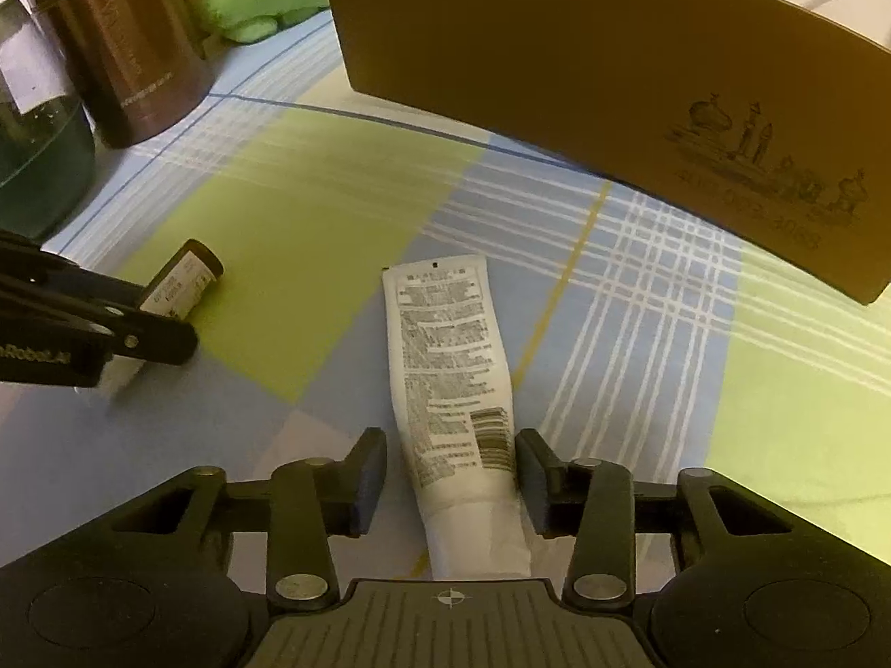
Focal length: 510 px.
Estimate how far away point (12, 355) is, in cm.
9.7
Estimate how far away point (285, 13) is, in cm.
39.0
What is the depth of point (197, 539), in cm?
6.4
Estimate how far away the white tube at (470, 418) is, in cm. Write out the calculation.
Physical size ≈ 3.4 cm
Edges: (397, 427), (513, 414)
Size in pixels = sqrt((513 - 397)^2 + (427 - 414)^2) = 117 px
Distance = focal length * physical size / size in pixels = 510 * 3.4 / 117 = 14.8 cm
